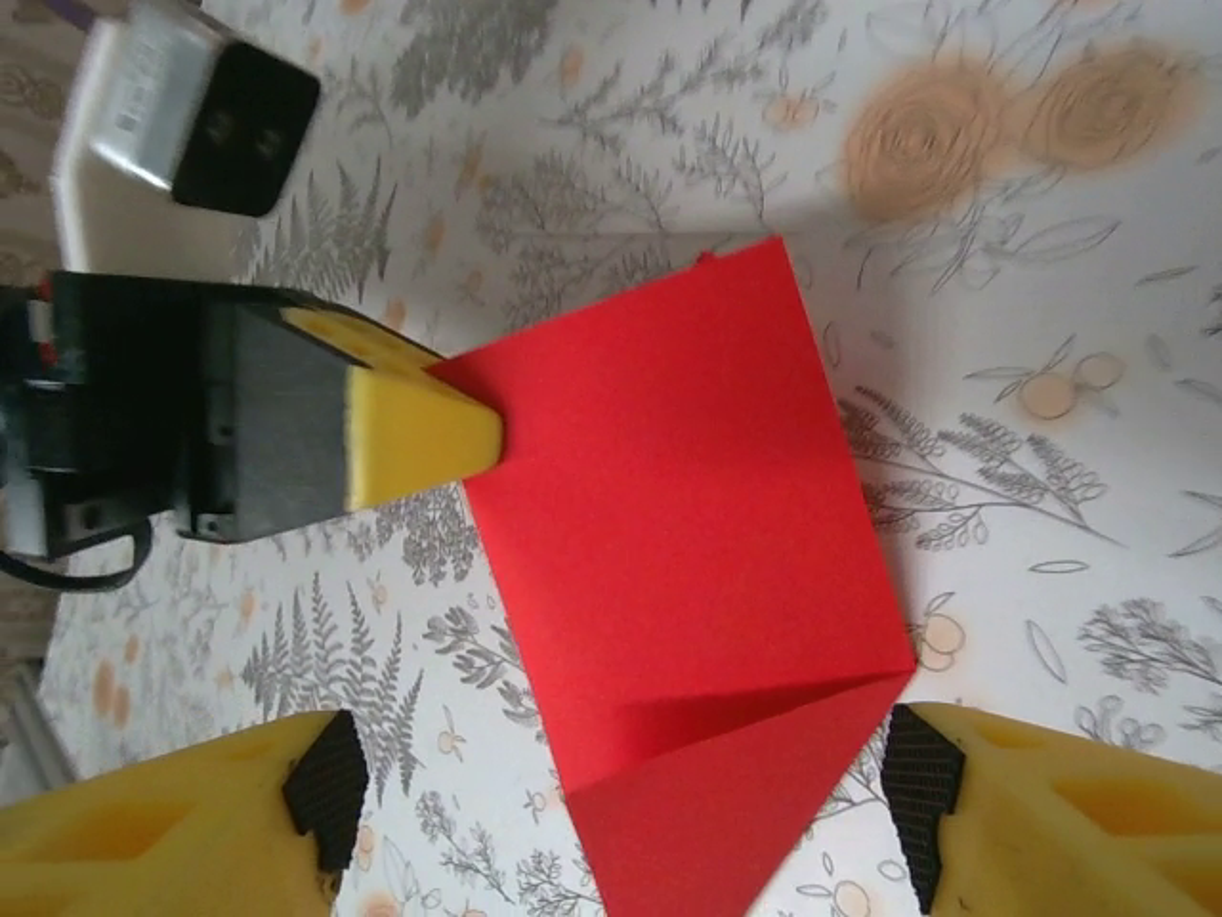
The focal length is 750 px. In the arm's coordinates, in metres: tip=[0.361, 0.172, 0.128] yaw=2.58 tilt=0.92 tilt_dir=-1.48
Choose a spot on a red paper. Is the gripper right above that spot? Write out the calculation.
Red paper: at (701, 606)
Going straight down, the gripper lands at: (912, 690)
Error right in the image ≈ -0.039 m
Error up in the image ≈ 0.020 m
Image right, in the arm's axes = (cos(yaw), sin(yaw)) = (cos(2.58), sin(2.58)) = (-0.846, 0.533)
Image up, in the arm's axes = (-sin(yaw), cos(yaw)) = (-0.533, -0.846)
Move = error right × image right + error up × image up = -0.039 × (-0.846, 0.533) + 0.020 × (-0.533, -0.846) = (0.022, -0.038) m
Target = tip + move = (0.361, 0.172) + (0.022, -0.038) = (0.383, 0.134) m
Distance to move = √(0.022² + (-0.038)²) = 0.044 m
Lined up (within 0.02 m)? 0.044 ≥ 0.02, so no
